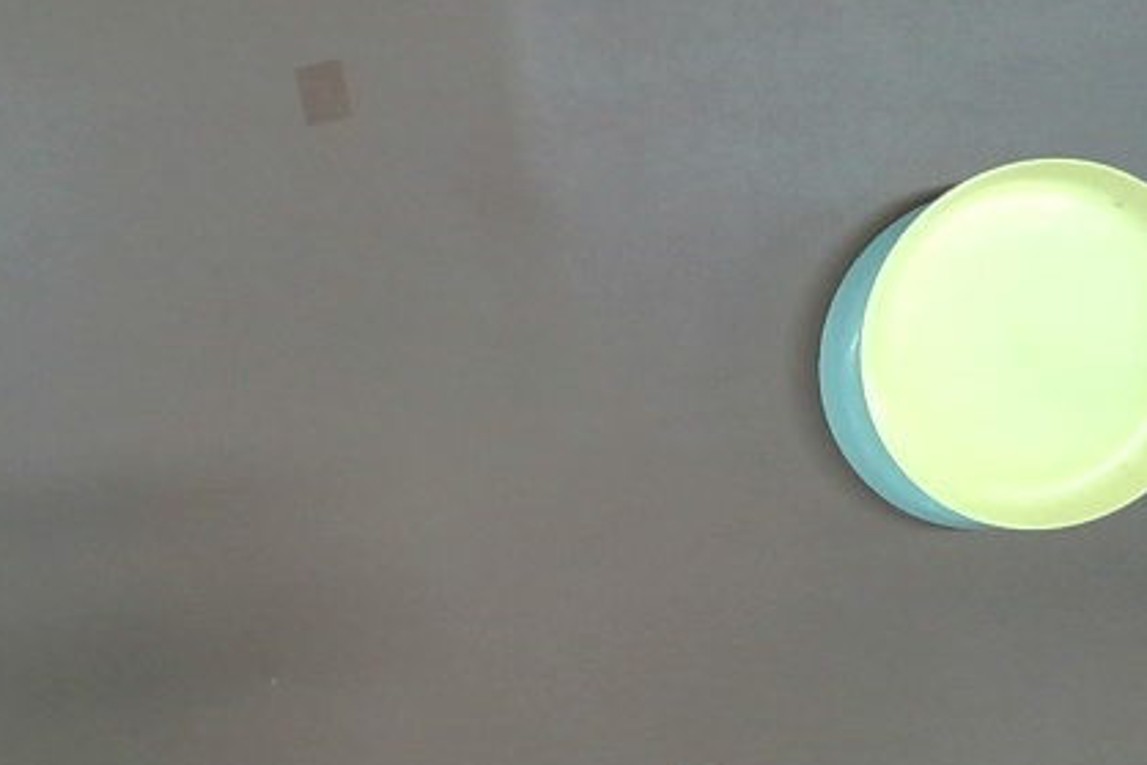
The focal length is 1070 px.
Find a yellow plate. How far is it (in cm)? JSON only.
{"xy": [1044, 346], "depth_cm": 53.7}
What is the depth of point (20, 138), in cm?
55.2
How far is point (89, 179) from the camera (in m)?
0.55
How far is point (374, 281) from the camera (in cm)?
55.8
